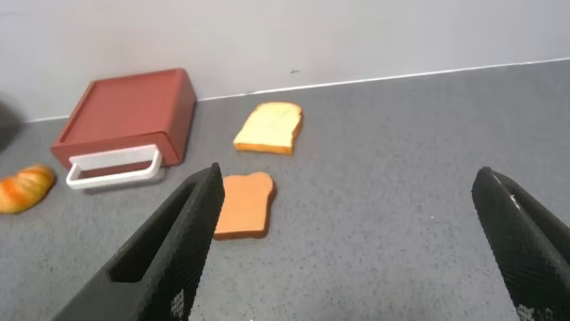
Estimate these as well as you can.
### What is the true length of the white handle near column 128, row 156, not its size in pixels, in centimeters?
Around 15.7 cm

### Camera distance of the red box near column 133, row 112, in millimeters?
Around 628 mm

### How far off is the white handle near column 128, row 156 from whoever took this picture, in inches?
Around 23.3 in

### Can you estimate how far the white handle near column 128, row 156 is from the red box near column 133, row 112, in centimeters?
Around 9.1 cm

